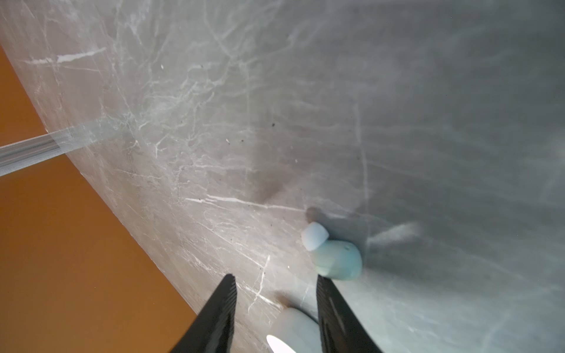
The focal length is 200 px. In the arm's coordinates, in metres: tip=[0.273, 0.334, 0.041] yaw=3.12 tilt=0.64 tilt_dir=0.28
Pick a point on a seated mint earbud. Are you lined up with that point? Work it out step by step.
Seated mint earbud: pixel (336, 256)
Spot straight below the gripper: (299, 244)
Error right in the picture ≈ 0.021 m
Error up in the picture ≈ 0.017 m, after correcting for the viewing angle (in raw pixels, the point is below the landing spot)
Picture right, in the arm's axes = (cos(yaw), sin(yaw)) = (cos(3.12), sin(3.12)) = (-1.000, 0.022)
Picture up, in the arm's axes = (-sin(yaw), cos(yaw)) = (-0.022, -1.000)
Move = error right × picture right + error up × picture up = 0.021 × (-1.000, 0.022) + 0.017 × (-0.022, -1.000) = (-0.021, -0.017) m
Target = tip + move = (0.273, 0.334) + (-0.021, -0.017) = (0.252, 0.317) m
Distance to move = √((-0.021)² + (-0.017)²) = 0.027 m
Lined up (within 0.02 m)? 0.027 ≥ 0.02, so no
